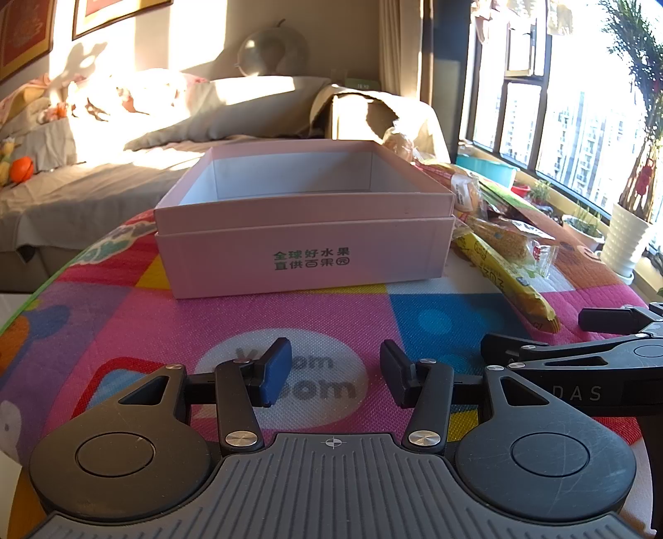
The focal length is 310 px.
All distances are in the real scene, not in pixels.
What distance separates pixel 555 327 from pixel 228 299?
227mm

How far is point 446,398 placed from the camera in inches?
2.97

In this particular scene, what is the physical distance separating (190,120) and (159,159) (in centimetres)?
37.9

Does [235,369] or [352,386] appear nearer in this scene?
[235,369]

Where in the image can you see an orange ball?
[21,168]

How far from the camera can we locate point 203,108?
1118mm

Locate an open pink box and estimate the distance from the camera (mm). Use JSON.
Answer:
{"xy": [306, 248], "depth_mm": 196}

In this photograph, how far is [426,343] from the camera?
0.179 metres

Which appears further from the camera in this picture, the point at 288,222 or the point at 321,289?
the point at 321,289

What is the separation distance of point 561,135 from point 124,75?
3314mm

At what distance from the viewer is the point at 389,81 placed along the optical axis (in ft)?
3.324

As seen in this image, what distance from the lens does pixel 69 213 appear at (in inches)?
27.13

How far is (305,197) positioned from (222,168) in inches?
7.66

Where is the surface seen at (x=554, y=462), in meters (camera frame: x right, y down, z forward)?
(0.046, 0.039, 0.043)

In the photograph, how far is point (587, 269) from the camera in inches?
10.23

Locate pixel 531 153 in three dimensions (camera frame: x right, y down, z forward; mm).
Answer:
(1973, -1198, 2455)

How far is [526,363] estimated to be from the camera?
112 mm

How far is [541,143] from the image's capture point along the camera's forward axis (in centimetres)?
232.6

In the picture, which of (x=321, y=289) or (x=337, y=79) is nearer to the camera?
(x=321, y=289)
